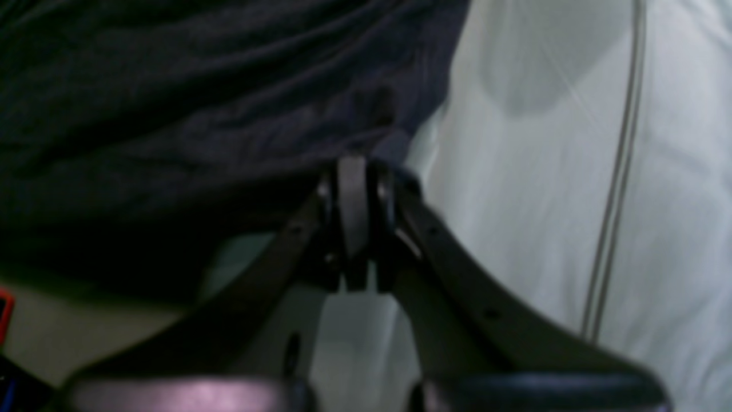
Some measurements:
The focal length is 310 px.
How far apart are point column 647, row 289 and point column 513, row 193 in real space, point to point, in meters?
That's roughly 0.108 meters.
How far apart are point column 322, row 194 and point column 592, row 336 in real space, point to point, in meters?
That's roughly 0.208 meters.
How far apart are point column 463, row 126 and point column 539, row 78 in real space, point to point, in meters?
That's roughly 0.078 meters.
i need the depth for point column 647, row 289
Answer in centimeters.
20.9 centimeters.
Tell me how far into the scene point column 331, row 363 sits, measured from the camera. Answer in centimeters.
Approximately 18.7 centimeters.
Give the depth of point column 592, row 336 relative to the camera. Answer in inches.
Somewhere near 7.9 inches.
